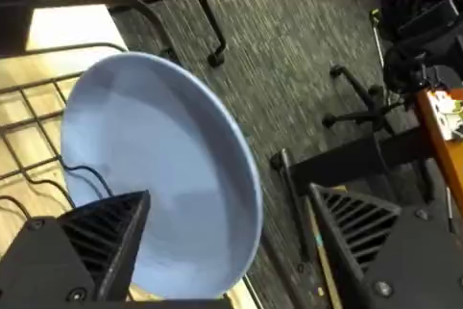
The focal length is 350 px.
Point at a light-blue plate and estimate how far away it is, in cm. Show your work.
Position in the image: (150, 129)
Opposite edges: (104, 60), (231, 285)
Size in pixels = √((231 - 104)² + (285 - 60)²) = 258 px
True size ≈ 16.0 cm
Depth = focal length × true size / size in pixels = 350 × 16.0 / 258 = 21.7 cm
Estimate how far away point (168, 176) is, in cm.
23.2
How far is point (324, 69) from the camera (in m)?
2.248
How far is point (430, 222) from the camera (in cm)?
13.8
